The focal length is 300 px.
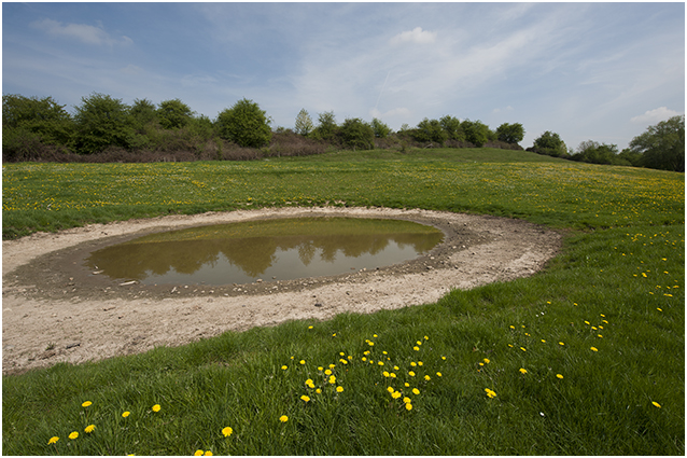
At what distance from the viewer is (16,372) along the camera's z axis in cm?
463

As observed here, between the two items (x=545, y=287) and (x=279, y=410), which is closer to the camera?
(x=279, y=410)

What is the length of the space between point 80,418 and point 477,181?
98.6 ft

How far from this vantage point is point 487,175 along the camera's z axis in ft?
106

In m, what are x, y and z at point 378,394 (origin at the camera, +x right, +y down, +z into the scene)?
(0.34, 1.61, 2.87)

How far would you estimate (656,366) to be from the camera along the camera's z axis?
3230mm

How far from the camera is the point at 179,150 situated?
47344 millimetres

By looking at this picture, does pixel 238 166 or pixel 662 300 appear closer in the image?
pixel 662 300

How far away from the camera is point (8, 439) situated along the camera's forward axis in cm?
255

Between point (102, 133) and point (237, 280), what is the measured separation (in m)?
54.4

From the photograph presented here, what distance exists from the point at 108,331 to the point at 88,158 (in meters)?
47.1

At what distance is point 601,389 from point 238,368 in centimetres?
370

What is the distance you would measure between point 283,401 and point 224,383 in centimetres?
75

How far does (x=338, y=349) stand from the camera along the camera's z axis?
12.4ft

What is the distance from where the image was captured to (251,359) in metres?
3.54

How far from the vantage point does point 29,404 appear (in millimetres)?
3195

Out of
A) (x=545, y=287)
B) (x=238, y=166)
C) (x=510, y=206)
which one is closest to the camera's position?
(x=545, y=287)

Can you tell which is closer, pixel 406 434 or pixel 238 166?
pixel 406 434

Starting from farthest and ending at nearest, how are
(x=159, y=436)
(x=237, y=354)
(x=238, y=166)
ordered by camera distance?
(x=238, y=166) → (x=237, y=354) → (x=159, y=436)

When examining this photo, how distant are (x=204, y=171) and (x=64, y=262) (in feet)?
70.6

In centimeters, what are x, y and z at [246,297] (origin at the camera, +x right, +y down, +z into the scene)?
(-235, 167, 716)

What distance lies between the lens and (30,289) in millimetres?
7793

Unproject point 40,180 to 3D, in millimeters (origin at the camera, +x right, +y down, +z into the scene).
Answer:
(-23124, -3696, 22594)
